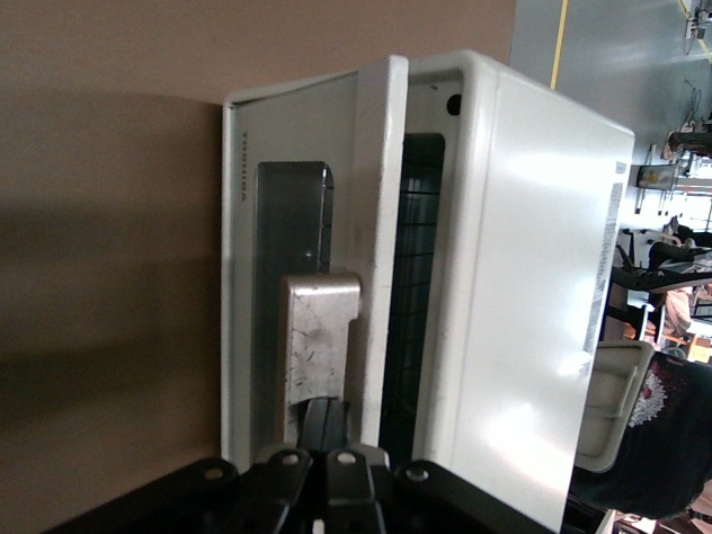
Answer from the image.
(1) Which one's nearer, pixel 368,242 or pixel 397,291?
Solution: pixel 368,242
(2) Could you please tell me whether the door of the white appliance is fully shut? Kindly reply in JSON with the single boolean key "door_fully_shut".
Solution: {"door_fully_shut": false}
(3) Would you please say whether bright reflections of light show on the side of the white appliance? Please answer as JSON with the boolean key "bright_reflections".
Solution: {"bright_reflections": true}
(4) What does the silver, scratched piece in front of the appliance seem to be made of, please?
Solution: Scratched metal
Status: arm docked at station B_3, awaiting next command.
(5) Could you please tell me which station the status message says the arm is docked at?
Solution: The arm is docked at station B_3.
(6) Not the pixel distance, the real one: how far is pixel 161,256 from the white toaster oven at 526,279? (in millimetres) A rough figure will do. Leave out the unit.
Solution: 226
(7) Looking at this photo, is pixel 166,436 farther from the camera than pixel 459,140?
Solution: Yep.
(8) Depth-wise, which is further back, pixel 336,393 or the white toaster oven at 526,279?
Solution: white toaster oven at 526,279
